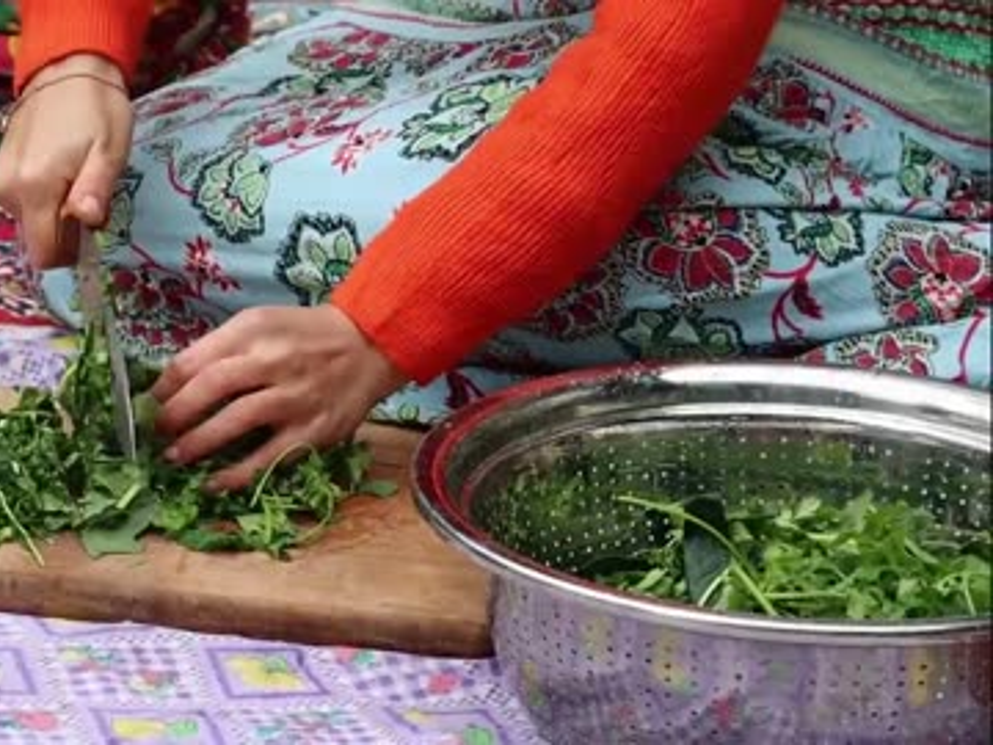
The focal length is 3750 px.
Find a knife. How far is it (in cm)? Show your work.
Location: (108, 329)
Endpoints: (75, 222), (133, 459)
Size in the image = √((133 − 75)² + (459 − 222)²) = 244 px
True size ≈ 13.0 cm
Depth = focal length × true size / size in the image = 3750 × 13.0 / 244 = 199.8 cm
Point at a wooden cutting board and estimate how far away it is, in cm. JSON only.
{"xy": [147, 589], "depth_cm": 195.4}
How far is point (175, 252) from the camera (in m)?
2.251
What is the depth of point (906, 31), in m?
2.258
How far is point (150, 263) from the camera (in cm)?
226.8
